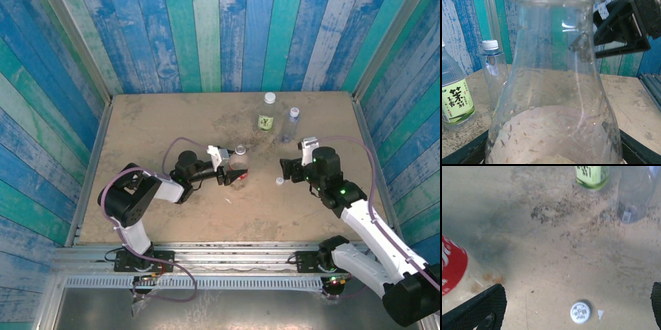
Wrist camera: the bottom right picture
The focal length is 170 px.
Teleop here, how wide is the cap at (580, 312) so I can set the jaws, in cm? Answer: roughly 2.9 centimetres
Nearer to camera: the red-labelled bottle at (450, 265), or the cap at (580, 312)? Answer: the red-labelled bottle
